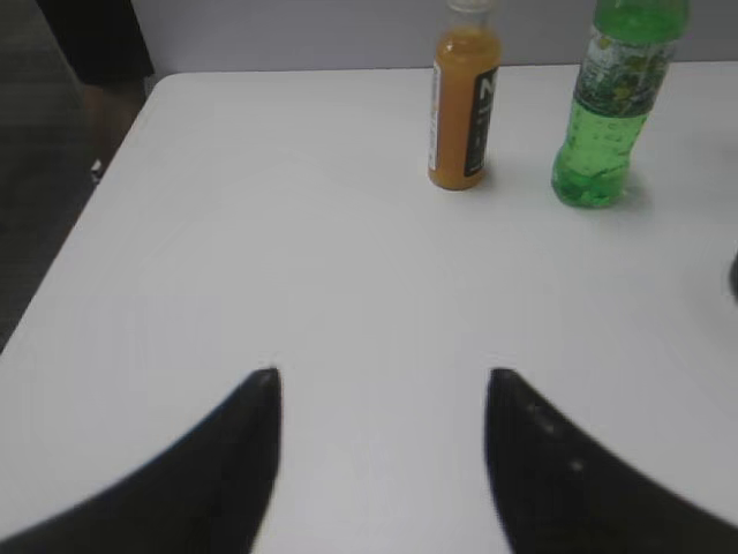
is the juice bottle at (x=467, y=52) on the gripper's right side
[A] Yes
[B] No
A
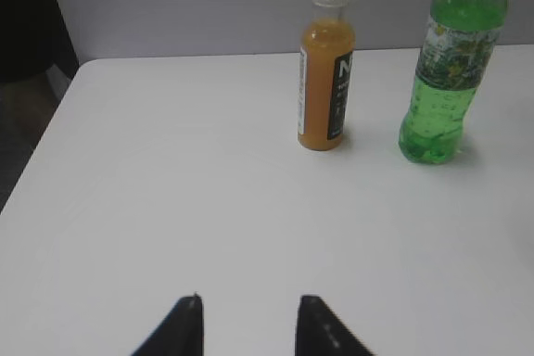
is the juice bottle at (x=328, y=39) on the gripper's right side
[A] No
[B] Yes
B
